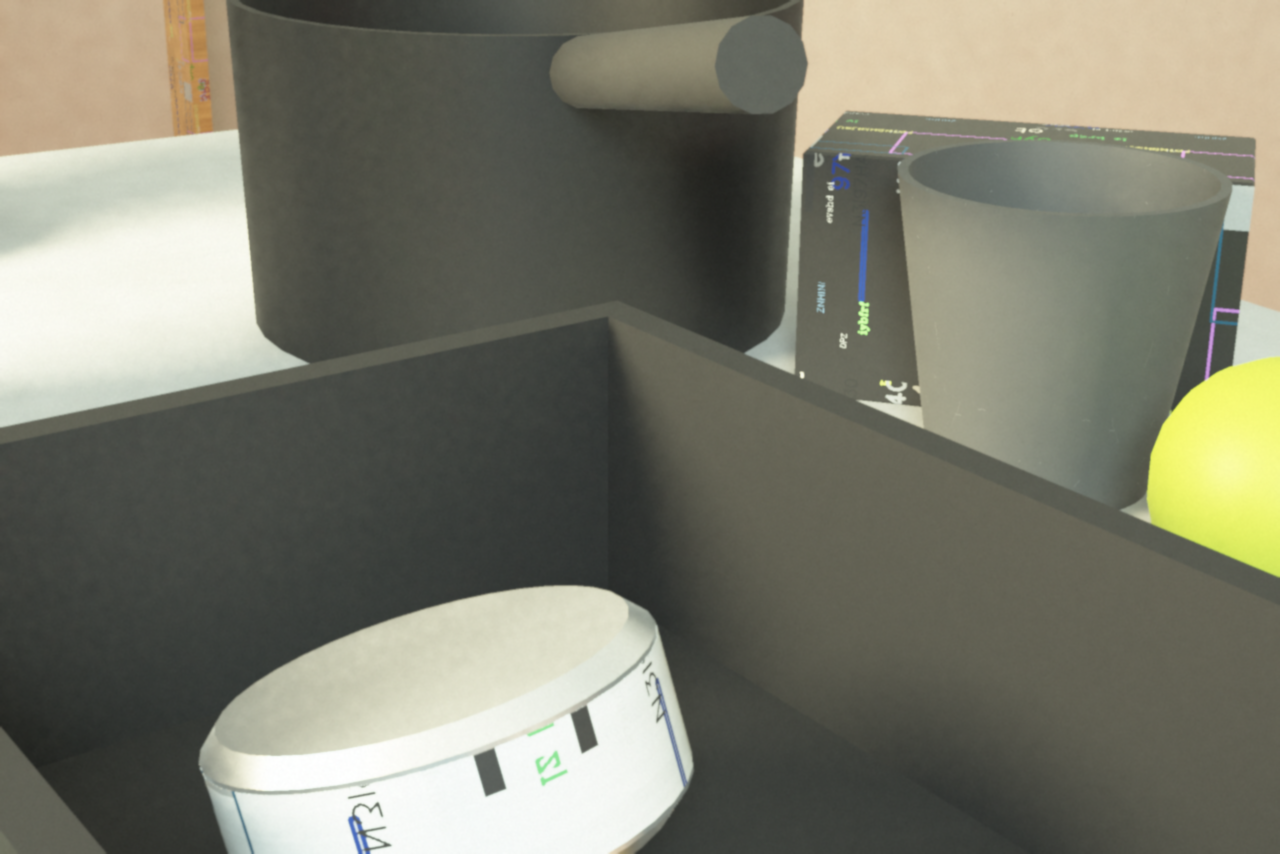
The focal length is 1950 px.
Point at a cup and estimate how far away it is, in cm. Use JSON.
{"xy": [1057, 300], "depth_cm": 50.6}
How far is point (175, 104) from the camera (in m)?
3.202
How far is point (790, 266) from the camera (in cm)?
77.0
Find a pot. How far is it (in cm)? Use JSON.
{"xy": [514, 164], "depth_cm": 60.2}
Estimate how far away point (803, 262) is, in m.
0.614
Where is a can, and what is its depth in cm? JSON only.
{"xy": [460, 735], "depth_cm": 31.4}
